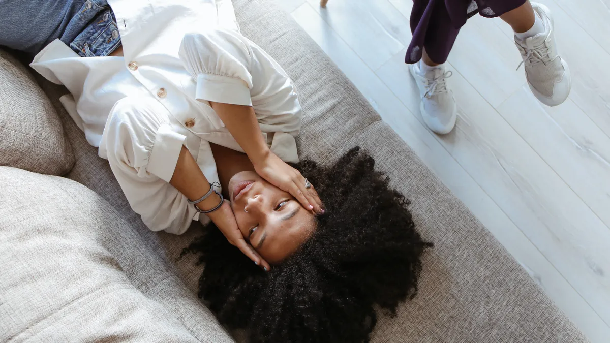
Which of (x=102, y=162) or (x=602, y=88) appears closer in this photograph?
(x=102, y=162)

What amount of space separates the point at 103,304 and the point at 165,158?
1.19 feet

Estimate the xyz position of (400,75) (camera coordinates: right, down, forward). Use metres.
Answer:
(0.38, -0.38, 1.67)

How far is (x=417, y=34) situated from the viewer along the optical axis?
1204 millimetres

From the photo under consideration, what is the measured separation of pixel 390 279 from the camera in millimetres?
983

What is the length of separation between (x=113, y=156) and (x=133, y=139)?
8 centimetres

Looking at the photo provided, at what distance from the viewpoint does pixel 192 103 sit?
1.12 m

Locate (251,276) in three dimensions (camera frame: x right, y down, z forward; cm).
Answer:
(-13, 26, 105)

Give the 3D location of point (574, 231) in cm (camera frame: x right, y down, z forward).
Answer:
(95, 21, 147)

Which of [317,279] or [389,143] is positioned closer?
[317,279]

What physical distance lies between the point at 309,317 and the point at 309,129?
0.53 meters

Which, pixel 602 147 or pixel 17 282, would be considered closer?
pixel 17 282

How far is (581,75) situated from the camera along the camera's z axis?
5.24ft

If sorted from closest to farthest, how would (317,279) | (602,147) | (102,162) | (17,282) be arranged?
(17,282), (317,279), (102,162), (602,147)

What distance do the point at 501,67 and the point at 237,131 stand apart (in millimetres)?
1139

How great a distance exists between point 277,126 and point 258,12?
0.44 m

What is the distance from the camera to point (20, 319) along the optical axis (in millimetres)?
762

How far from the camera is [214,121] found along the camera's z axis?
113 cm

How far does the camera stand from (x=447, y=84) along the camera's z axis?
5.38 ft

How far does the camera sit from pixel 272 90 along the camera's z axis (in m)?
1.13

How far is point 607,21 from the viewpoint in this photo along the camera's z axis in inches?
64.4

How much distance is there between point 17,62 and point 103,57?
0.26 metres

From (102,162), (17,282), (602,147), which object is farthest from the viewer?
(602,147)
